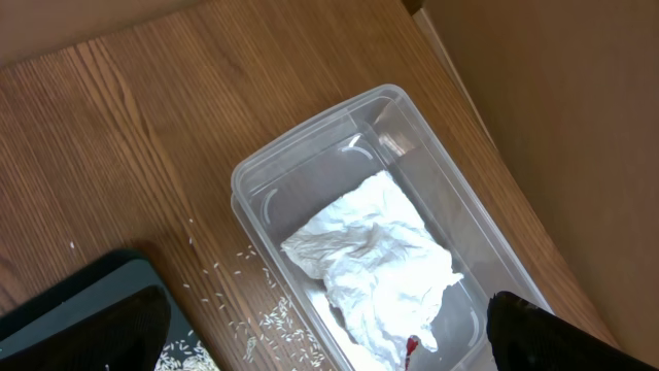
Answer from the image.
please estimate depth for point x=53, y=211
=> I'd say 0.322 m.
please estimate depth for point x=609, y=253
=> I'd say 0.397 m.
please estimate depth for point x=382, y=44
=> I'd say 0.457 m.
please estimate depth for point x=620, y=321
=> I'd say 0.422 m.
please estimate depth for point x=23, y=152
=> I'd say 0.327 m.
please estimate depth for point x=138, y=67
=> I'd say 0.372 m.
